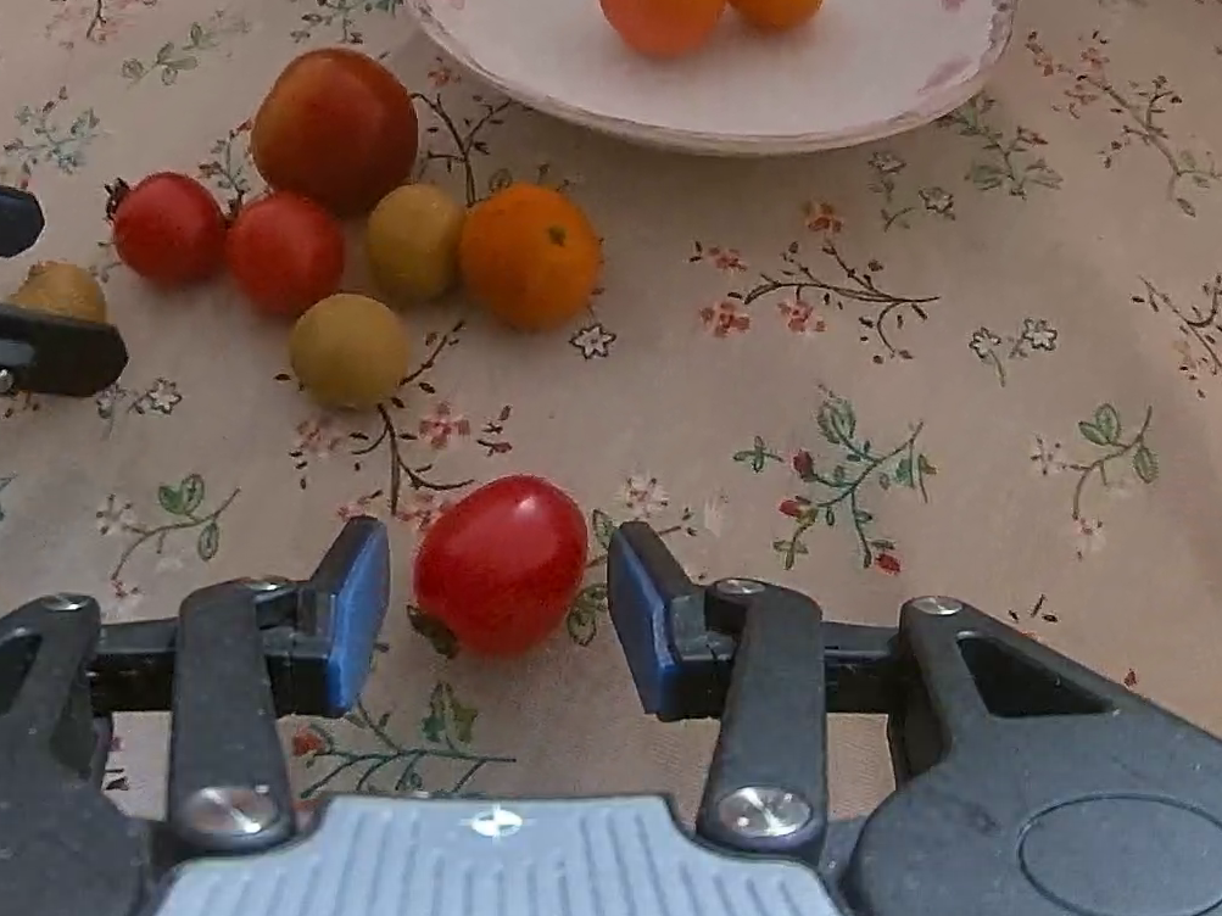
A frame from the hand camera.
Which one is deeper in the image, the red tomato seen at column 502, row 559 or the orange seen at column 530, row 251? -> The orange.
